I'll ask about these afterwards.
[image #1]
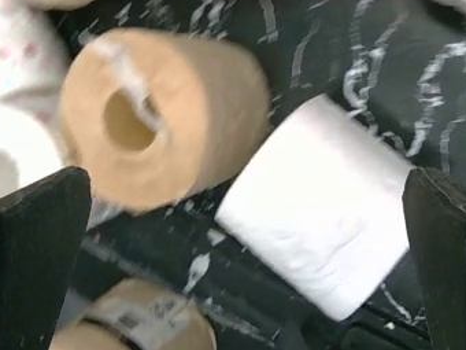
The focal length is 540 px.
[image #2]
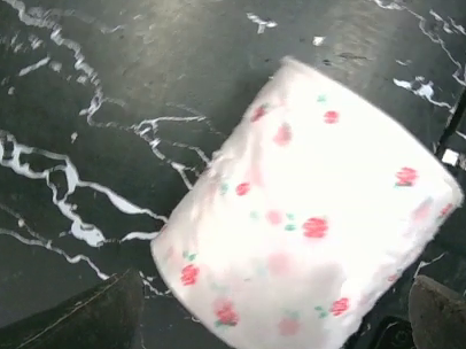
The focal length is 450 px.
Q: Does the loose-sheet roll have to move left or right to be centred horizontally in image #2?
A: left
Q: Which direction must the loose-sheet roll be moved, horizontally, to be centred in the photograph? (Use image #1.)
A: right
